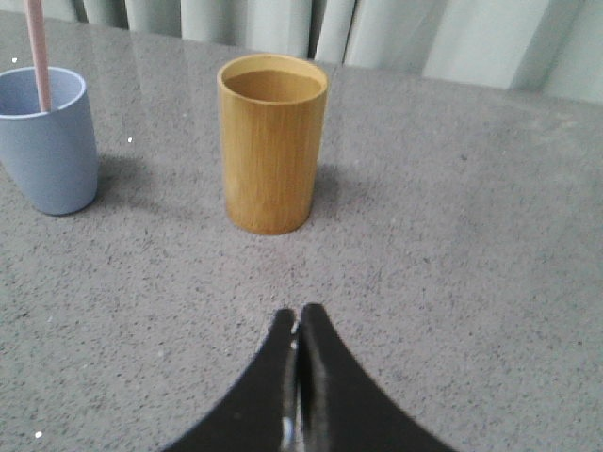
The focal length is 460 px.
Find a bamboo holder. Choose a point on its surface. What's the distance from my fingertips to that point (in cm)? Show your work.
Where the fingertips would meet: at (310, 342), depth ≈ 11.7 cm
Bamboo holder: at (273, 94), depth ≈ 38.0 cm
Forward = object depth − fingertip depth = 38.0 − 11.7 = 26.3 cm
Right of the fingertips ≈ -2.3 cm
Down from the fingertips ≈ -13.0 cm
Distance = √(forward² + right² + down²) = √(26.3² + (-2.3)² + (-13.0)²) = 29.4 cm
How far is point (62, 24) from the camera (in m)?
0.689
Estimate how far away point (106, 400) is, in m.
0.289
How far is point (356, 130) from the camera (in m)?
0.548
